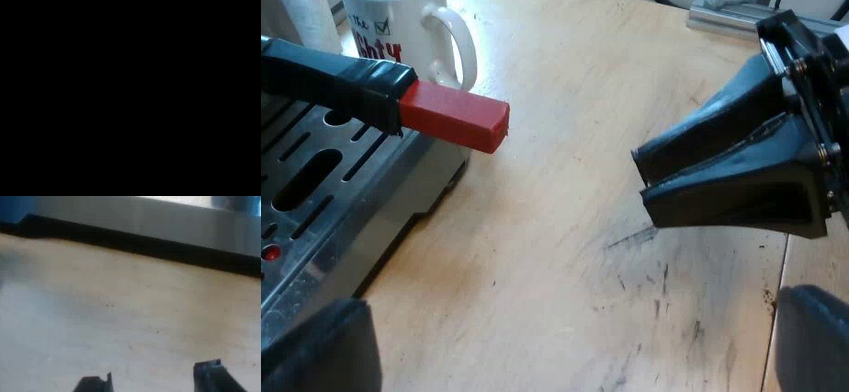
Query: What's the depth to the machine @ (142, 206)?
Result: approximately 0.287 m
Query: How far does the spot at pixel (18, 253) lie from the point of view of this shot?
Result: approximately 0.338 m
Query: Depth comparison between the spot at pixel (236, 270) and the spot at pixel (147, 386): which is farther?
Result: the spot at pixel (236, 270)
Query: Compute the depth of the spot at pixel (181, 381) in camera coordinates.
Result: approximately 0.262 m
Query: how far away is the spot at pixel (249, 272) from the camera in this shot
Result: approximately 0.306 m
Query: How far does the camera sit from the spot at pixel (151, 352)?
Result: approximately 0.276 m
